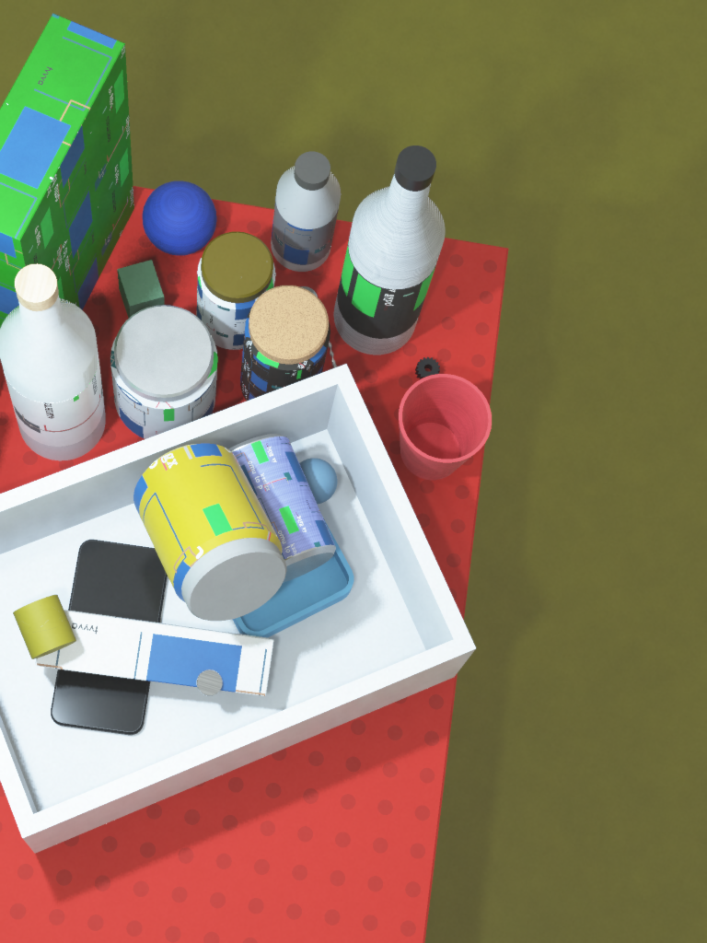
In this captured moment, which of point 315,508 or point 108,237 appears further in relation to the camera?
point 108,237

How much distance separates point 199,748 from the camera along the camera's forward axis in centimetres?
137.6

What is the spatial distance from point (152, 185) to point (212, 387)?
36.24 inches

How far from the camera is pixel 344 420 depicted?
1.503 meters

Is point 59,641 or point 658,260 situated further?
point 658,260

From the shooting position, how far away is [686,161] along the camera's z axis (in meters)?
2.448

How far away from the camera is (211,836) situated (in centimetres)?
147.5

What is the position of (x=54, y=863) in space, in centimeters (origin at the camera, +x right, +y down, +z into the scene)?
(-24.4, 32.0, 145.7)

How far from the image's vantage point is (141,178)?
7.759ft

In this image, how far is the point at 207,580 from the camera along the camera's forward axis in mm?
1348

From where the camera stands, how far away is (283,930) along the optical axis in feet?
4.782

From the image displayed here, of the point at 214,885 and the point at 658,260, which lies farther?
the point at 658,260

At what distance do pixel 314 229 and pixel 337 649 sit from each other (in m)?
0.364

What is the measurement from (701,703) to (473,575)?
32.5 cm

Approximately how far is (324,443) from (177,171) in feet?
2.946

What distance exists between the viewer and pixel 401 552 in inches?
58.36

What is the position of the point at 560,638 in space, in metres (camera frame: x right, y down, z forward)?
(0.258, 0.209, 2.229)
